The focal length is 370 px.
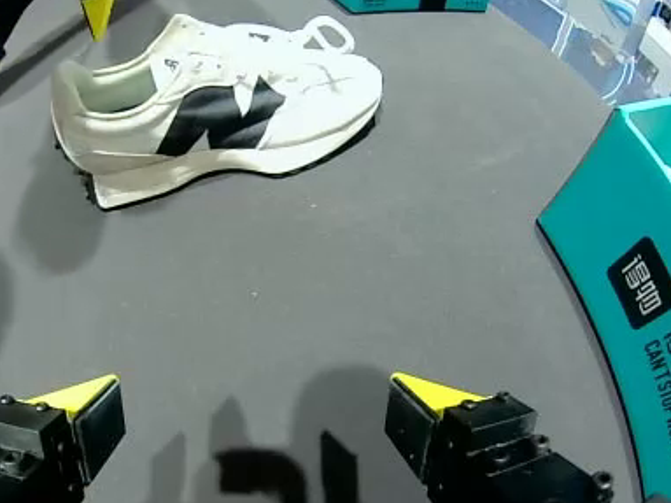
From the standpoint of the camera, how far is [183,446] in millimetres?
197

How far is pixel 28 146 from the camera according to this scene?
306 mm

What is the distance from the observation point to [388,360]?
0.243m

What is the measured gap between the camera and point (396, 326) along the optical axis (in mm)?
255

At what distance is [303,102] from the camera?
0.282m

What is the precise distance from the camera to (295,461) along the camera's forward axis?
20.3 centimetres

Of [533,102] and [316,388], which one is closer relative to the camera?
[316,388]

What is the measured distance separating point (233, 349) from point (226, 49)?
22.1 cm

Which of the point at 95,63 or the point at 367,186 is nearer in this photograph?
the point at 367,186

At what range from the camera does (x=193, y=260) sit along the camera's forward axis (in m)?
0.263

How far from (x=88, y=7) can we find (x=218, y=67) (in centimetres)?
10.6

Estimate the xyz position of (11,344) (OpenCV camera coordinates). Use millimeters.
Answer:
(-250, 77, 204)

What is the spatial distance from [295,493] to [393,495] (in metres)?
0.062

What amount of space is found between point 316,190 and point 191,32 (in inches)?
6.50

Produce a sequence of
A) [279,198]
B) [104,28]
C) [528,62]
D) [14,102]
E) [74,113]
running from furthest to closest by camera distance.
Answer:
[528,62], [14,102], [279,198], [74,113], [104,28]

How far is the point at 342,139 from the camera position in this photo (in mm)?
311

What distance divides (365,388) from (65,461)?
19.4cm

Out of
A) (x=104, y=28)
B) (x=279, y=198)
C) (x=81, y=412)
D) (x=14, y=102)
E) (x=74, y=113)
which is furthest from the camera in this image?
(x=14, y=102)

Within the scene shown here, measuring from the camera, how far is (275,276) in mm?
264

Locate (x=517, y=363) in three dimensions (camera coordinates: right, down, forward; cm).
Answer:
(14.2, 8.2, 24.9)

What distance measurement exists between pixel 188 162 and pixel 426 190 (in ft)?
0.665

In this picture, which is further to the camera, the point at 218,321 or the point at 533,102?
the point at 533,102

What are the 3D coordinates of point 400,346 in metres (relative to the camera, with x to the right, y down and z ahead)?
(0.046, 0.064, 0.248)
